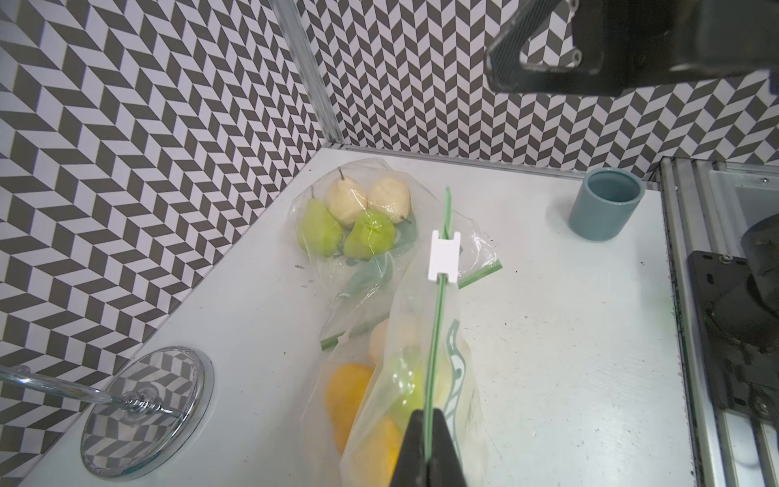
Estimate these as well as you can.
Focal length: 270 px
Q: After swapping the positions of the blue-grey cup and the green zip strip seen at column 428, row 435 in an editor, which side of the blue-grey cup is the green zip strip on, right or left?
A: Right
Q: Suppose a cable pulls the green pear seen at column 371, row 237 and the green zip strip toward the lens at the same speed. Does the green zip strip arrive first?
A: Yes
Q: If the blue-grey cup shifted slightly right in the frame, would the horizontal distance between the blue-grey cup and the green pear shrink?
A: No
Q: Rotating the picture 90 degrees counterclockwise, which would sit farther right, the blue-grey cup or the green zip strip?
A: The green zip strip
